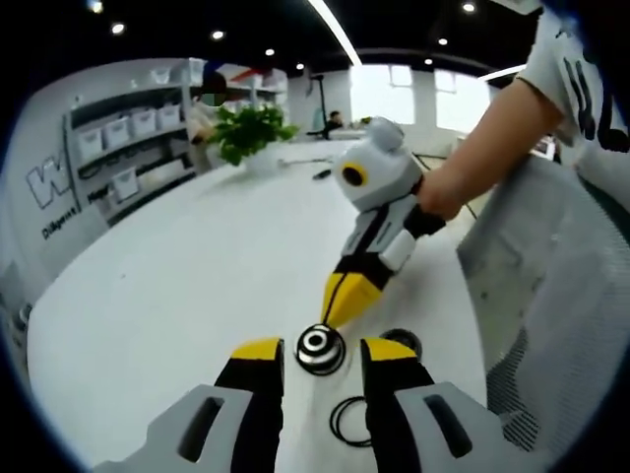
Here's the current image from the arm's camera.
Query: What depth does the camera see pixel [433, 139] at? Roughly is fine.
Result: 410 centimetres
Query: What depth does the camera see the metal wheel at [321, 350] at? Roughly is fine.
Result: 16 centimetres
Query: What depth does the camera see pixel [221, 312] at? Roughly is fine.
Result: 22 centimetres
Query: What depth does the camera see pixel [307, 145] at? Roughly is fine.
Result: 153 centimetres
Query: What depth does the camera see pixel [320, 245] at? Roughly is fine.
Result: 33 centimetres
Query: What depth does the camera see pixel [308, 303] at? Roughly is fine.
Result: 23 centimetres
